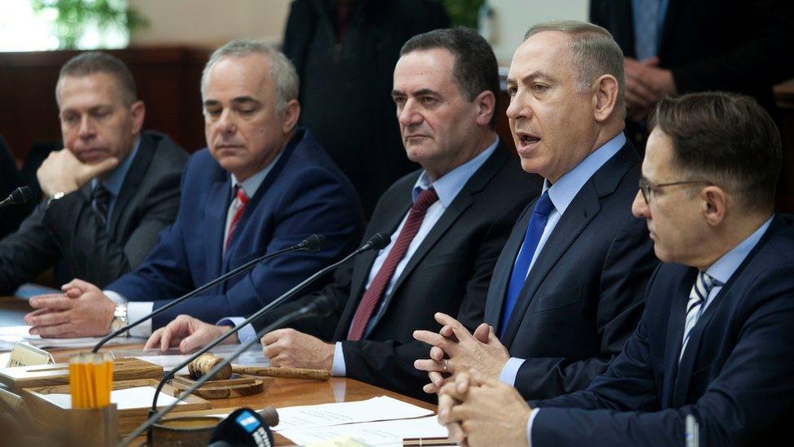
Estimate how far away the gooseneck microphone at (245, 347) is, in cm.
408.2
